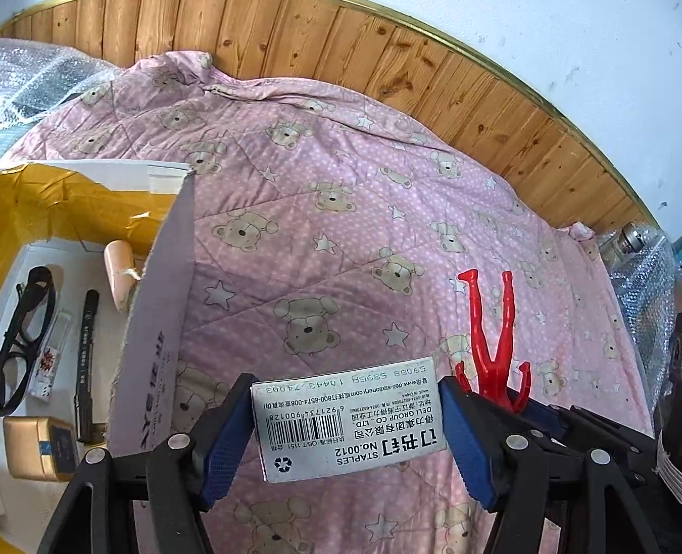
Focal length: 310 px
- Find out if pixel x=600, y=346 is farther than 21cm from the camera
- Yep
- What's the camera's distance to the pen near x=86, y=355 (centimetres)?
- 17.3cm
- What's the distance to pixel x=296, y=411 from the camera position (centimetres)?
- 10.0cm
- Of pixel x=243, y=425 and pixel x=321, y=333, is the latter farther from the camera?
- Yep
